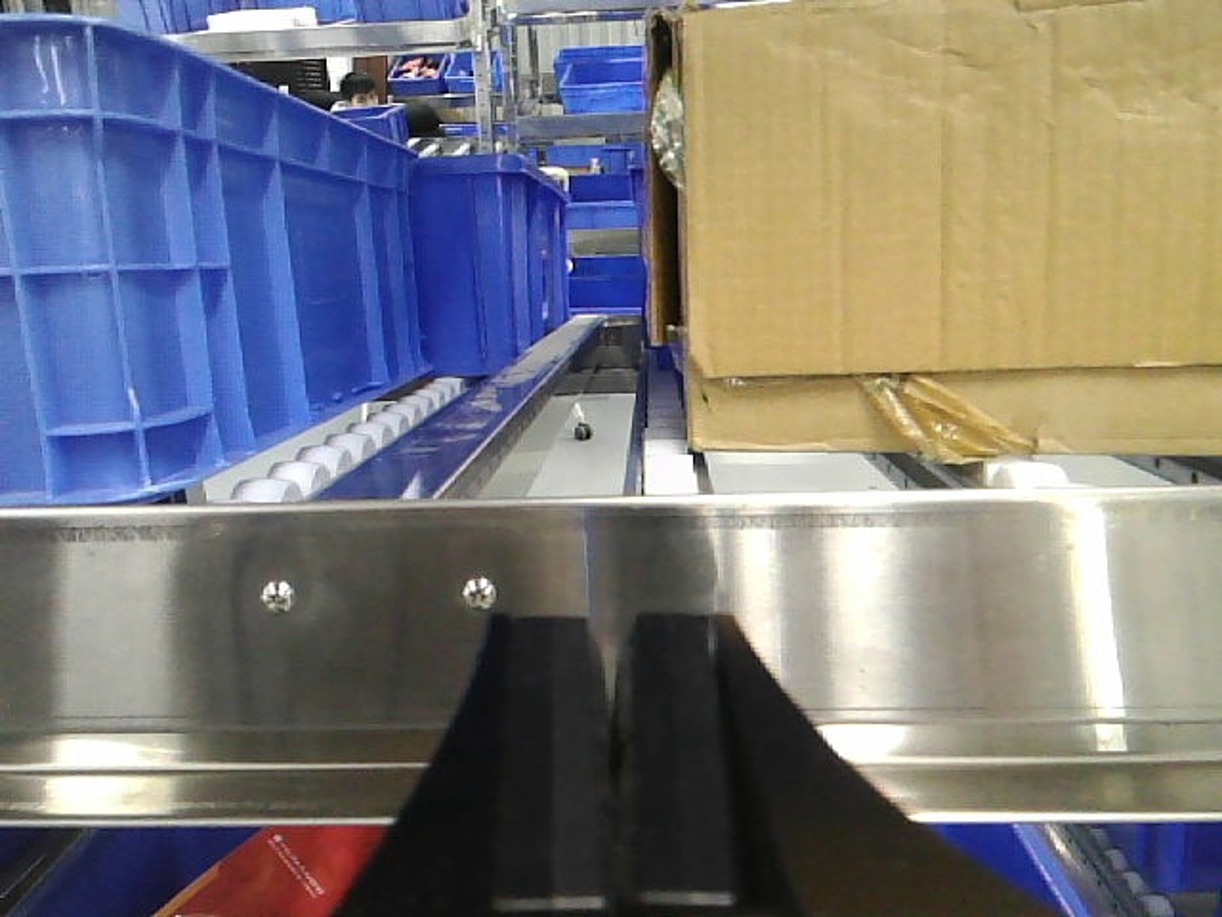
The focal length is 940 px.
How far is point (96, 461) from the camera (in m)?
0.33
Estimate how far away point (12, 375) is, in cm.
32.3
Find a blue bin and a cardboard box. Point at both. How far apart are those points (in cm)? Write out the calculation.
Blue bin: pixel (210, 295), depth ~ 36.9 cm
Cardboard box: pixel (961, 191), depth ~ 39.4 cm
Difference across the image ~ 30.5 cm
Depth difference = 39.4 - 36.9 = 2.5 cm
Distance = sqrt(difference across the image**2 + depth difference**2) = sqrt(30.5**2 + 2.5**2) = 30.6 cm
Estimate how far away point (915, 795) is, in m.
0.26
